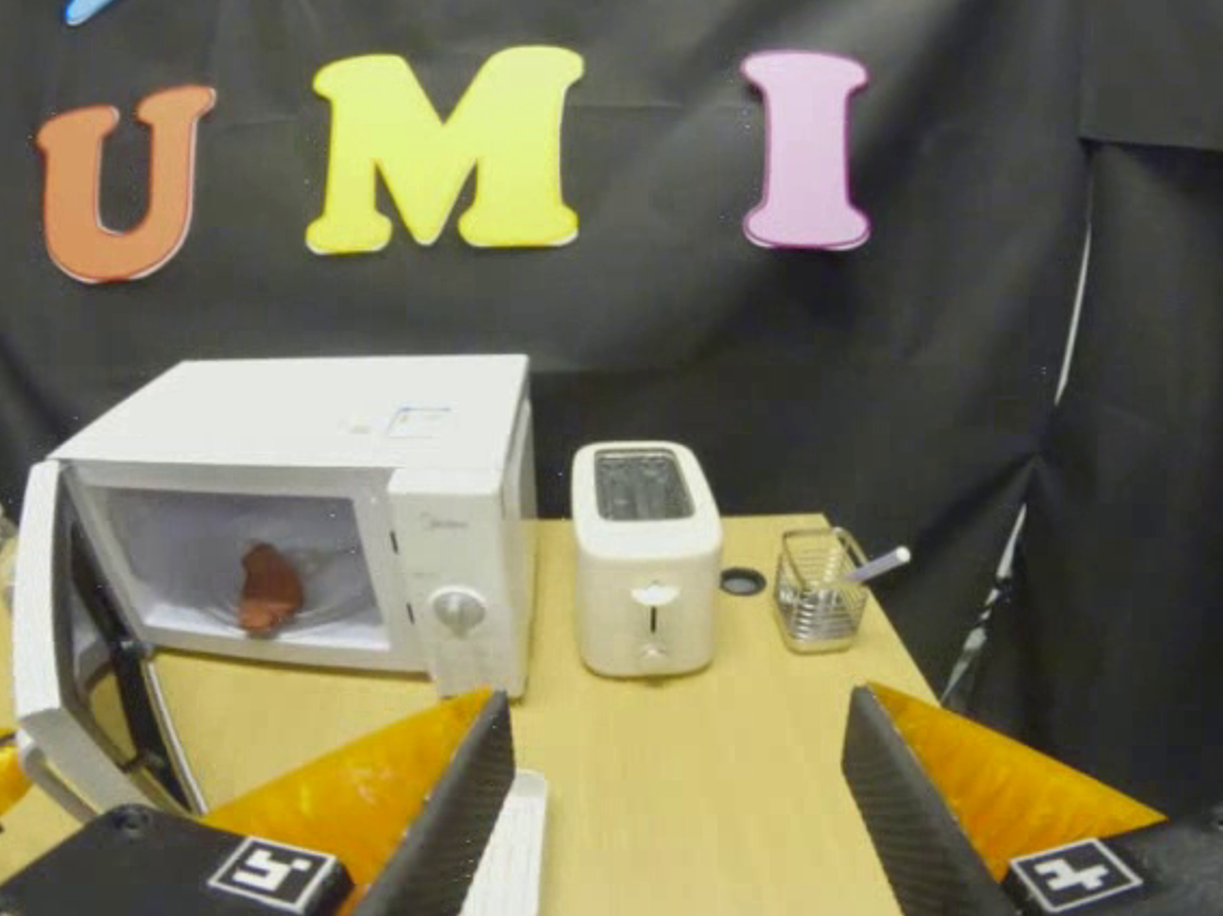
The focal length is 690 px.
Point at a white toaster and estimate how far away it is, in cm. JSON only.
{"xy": [642, 506], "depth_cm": 63.8}
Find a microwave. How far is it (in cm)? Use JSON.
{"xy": [277, 517], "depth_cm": 66.7}
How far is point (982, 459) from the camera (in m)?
1.01
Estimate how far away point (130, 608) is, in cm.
50.2
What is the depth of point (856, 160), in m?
0.84
